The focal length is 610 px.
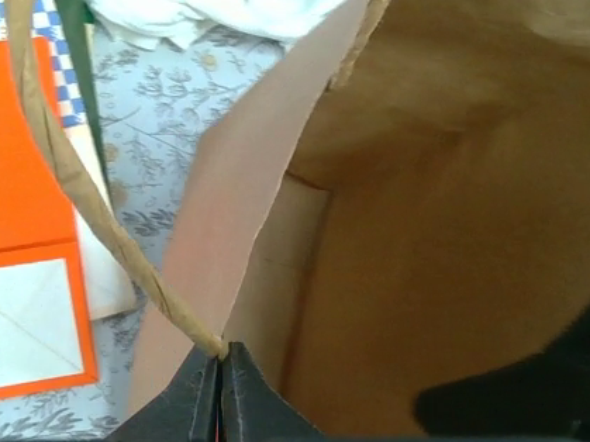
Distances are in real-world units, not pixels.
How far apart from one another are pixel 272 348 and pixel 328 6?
0.31 meters

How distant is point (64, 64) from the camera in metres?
0.47

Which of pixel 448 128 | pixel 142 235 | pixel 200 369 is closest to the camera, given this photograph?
pixel 200 369

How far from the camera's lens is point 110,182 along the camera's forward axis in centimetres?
50.8

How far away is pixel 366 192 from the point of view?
1.306 feet

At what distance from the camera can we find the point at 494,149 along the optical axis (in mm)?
301

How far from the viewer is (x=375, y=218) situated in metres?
0.39

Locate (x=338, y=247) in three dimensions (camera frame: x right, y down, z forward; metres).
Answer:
(0.028, 0.018, 0.415)

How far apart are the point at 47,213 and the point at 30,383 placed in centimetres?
13.0

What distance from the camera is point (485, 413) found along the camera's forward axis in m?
0.23

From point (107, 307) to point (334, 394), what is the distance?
19.5cm

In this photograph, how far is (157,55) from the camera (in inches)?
22.10

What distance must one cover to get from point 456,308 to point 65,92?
0.34 metres

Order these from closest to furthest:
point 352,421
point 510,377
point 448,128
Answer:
point 510,377
point 448,128
point 352,421

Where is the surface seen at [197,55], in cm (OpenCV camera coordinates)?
(-9.2, -15.3, 57.0)

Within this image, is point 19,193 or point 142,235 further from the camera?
point 142,235

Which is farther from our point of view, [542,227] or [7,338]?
[7,338]

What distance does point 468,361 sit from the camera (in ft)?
0.93

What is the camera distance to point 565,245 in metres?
0.26

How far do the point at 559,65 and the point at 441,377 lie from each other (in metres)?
0.15

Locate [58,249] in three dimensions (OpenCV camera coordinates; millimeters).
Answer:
(-180, 22, 443)

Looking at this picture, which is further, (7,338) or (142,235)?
(142,235)

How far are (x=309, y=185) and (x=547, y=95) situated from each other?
0.19 m
